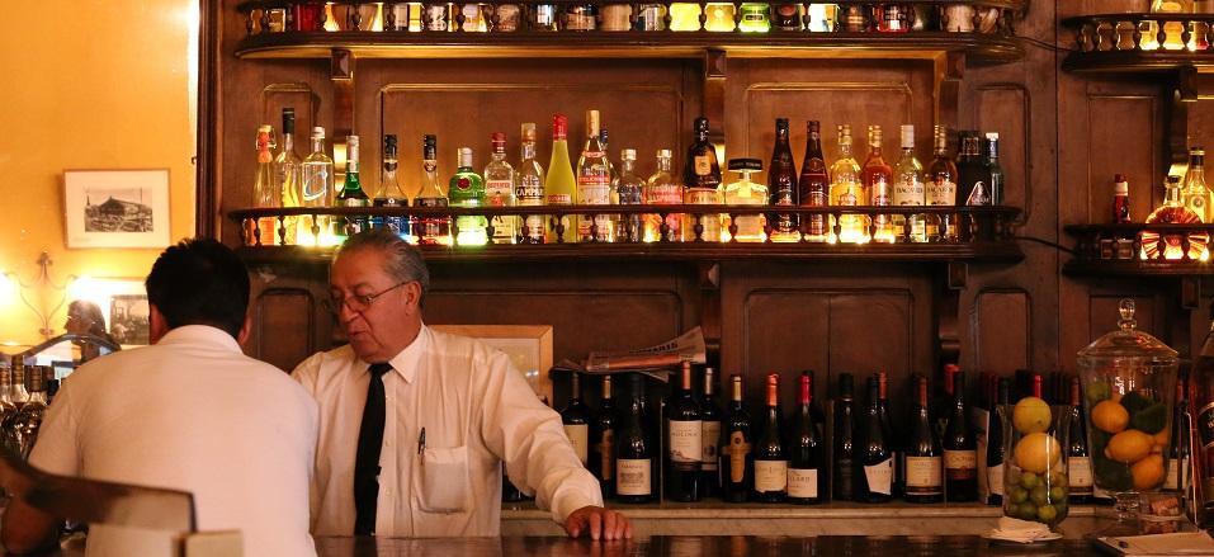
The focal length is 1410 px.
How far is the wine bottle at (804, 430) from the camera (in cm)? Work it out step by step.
Opposite edges: (806, 372), (806, 503)
True span ~ 34.1 cm
Span in pixels = 503 - 372 = 131 px
Distance from the camera = focal length * true span / span in pixels = 1410 * 34.1 / 131 = 367.0 cm
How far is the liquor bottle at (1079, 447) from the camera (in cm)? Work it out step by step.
Opposite edges: (1071, 379), (1082, 502)
True span ~ 31.2 cm
Span in pixels = sqrt((1082 - 1071)**2 + (502 - 379)**2) = 123 px
Distance from the camera = focal length * true span / span in pixels = 1410 * 31.2 / 123 = 357.7 cm
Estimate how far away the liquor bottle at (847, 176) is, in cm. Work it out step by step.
Opposite edges: (838, 125), (853, 243)
True span ~ 30.8 cm
Span in pixels = sqrt((853 - 838)**2 + (243 - 125)**2) = 119 px
Distance from the camera = focal length * true span / span in pixels = 1410 * 30.8 / 119 = 364.9 cm
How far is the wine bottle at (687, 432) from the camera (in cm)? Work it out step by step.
Opposite edges: (685, 362), (684, 502)
True span ~ 35.8 cm
Span in pixels = sqrt((685 - 684)**2 + (502 - 362)**2) = 140 px
Distance from the camera = focal length * true span / span in pixels = 1410 * 35.8 / 140 = 360.6 cm
